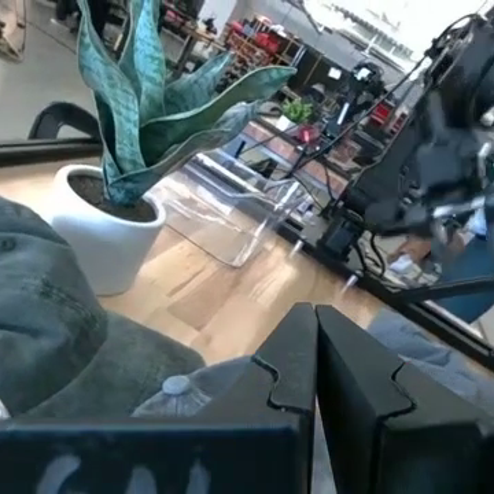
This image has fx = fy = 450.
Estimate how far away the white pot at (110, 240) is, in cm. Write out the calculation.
Actual span ≈ 8.3 cm
Edge pixels: (51, 206), (144, 256)
Span in the image = √((144 - 51)² + (256 - 206)²) = 106 px
Depth = focal length · actual span / span in the image = 450 · 8.3 / 106 = 35.2 cm
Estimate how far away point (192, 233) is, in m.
0.59
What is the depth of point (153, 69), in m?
0.33
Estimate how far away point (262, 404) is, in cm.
6.1
